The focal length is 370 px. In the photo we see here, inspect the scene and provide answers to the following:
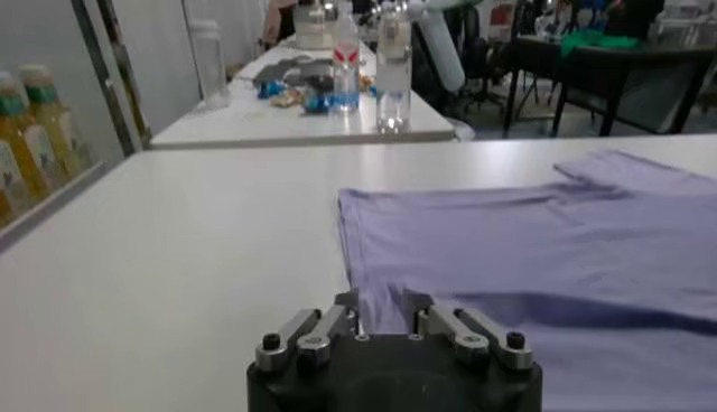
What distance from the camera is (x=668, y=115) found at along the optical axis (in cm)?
226.0

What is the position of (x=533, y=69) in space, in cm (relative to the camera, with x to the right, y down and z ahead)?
(129.7, -105.1, 272.0)

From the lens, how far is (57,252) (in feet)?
1.28

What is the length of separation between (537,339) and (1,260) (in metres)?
0.52

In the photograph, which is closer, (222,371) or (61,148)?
(222,371)

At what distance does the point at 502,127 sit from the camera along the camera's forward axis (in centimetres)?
338.9

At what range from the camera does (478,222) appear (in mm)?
426

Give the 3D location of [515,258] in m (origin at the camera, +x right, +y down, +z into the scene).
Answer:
(0.155, 0.045, 0.363)

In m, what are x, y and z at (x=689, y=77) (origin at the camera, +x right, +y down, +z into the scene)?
(1.913, -0.775, 2.121)

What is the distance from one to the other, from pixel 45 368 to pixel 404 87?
65.8cm

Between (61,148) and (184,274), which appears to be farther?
(61,148)

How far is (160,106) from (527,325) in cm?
257.0

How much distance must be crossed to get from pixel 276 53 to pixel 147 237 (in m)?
1.83

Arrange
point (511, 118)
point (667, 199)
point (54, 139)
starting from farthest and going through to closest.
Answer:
point (511, 118)
point (54, 139)
point (667, 199)

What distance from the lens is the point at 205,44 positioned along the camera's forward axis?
86.1 cm

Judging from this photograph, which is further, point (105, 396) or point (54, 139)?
point (54, 139)

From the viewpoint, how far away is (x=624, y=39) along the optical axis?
2.38m

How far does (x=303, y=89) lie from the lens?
3.723 feet

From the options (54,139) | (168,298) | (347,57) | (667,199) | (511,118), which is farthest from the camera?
(511,118)

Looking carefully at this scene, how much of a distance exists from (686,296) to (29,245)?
649 millimetres

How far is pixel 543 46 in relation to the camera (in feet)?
8.37

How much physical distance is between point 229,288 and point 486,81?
4052 millimetres

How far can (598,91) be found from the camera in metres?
2.18
